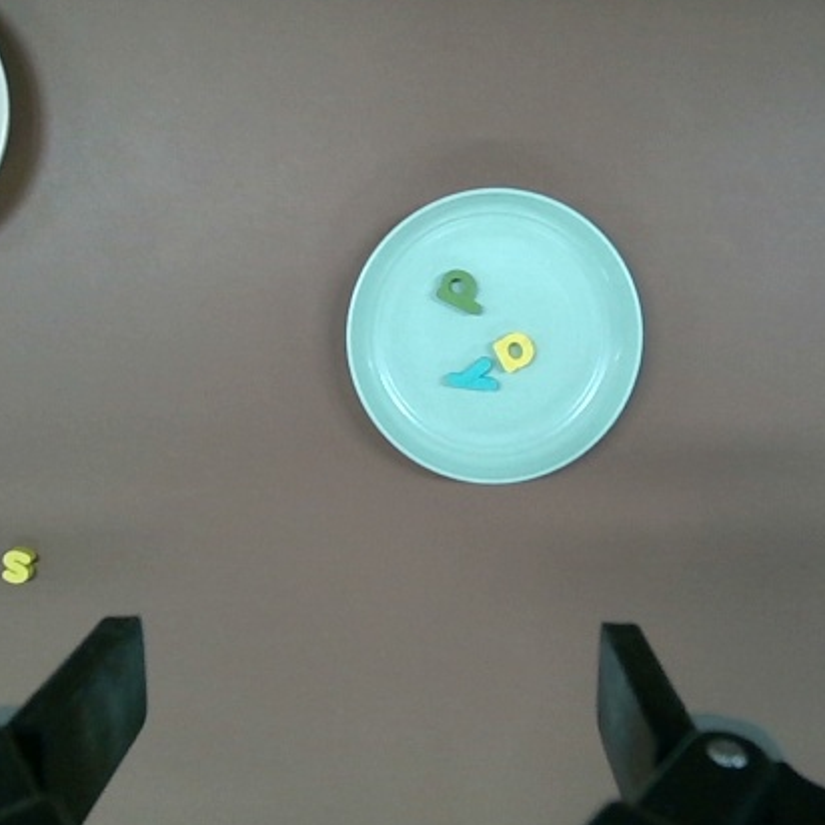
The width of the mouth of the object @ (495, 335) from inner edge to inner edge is 19 cm.
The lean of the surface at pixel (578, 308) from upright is 84°.
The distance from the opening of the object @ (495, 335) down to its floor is 2 cm.
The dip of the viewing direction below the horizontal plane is 80°.
